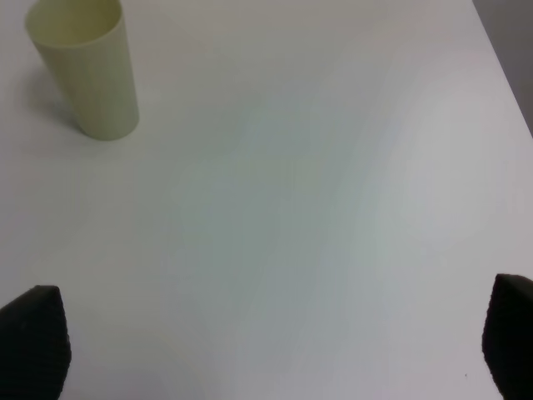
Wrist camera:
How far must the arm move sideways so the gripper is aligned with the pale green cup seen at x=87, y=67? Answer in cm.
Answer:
My estimate is 12.8 centimeters to the left.
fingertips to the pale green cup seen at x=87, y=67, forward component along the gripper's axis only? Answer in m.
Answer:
I'd say 0.293 meters.
